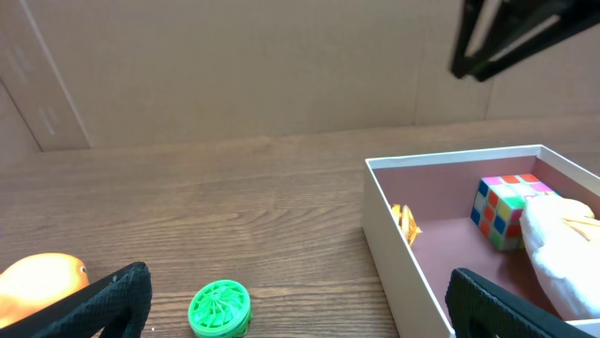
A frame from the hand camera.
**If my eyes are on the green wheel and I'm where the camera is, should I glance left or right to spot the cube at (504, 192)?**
Right

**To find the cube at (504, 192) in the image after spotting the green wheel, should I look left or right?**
Right

